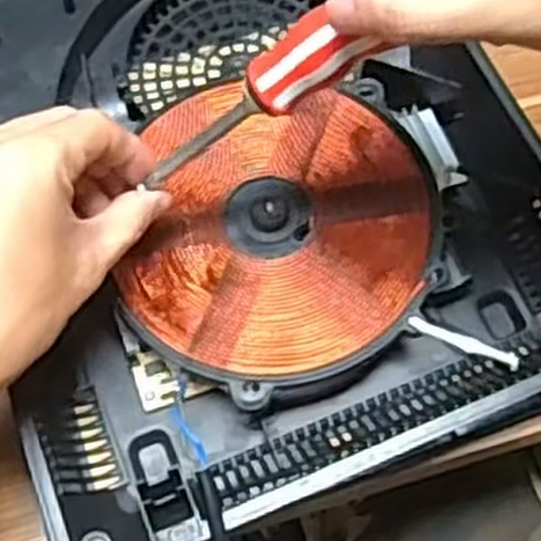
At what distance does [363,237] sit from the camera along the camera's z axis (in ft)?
1.502

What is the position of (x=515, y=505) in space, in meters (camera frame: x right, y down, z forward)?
(0.156, 0.149, 0.632)

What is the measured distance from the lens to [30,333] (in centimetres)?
36.3

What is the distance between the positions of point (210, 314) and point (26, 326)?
0.103m

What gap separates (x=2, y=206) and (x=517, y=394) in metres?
0.229

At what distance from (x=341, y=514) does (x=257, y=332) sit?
11.48 inches

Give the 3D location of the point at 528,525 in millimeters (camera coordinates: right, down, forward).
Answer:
(162, 160, 628)

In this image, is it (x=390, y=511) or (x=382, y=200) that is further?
(x=390, y=511)

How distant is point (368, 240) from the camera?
0.457m

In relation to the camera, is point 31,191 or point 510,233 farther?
point 510,233

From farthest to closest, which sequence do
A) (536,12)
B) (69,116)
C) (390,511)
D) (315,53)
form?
(390,511)
(69,116)
(315,53)
(536,12)

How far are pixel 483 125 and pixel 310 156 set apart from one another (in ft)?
0.302

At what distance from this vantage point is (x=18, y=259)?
0.354 meters

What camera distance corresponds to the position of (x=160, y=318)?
44.3cm

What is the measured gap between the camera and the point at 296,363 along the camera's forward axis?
43.6 centimetres

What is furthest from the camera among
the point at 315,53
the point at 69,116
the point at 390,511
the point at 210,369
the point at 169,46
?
the point at 390,511

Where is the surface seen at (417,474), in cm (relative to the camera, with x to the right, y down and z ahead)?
(7.0, 9.7, 47.4)

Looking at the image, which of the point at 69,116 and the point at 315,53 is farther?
the point at 69,116

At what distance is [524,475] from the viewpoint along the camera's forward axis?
0.642 meters

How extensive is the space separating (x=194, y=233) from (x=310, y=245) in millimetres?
55

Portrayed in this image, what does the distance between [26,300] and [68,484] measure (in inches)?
4.18

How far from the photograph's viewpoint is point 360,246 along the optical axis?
45.6cm

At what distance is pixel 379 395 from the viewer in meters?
0.466
